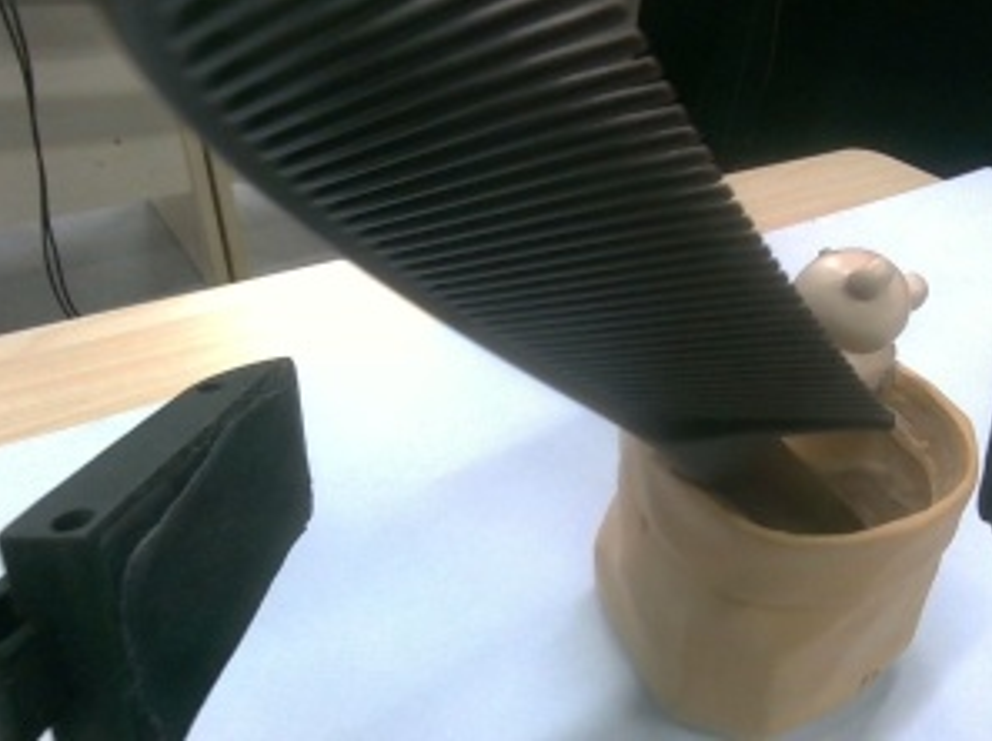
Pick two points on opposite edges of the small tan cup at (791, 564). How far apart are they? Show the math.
True size ≈ 8.5 cm
Opposite edges: (607, 609), (957, 524)
Size in the image = sqrt((957 - 607)^2 + (609 - 524)^2) = 360 px
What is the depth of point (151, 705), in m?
0.061
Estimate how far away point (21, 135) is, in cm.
105.1
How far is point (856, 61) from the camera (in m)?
1.263
